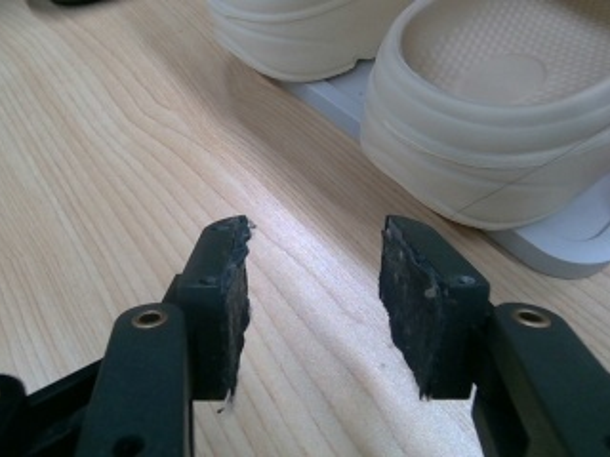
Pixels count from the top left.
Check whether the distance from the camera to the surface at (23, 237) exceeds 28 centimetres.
No.
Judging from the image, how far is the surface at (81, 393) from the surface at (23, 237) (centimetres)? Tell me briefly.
Best guess: 16.3 centimetres.
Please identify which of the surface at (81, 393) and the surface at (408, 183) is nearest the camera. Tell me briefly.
The surface at (81, 393) is closer to the camera.
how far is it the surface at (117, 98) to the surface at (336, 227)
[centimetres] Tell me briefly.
Roughly 15.5 centimetres.
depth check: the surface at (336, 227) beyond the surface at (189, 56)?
No.
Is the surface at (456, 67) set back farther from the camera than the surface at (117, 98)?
No.
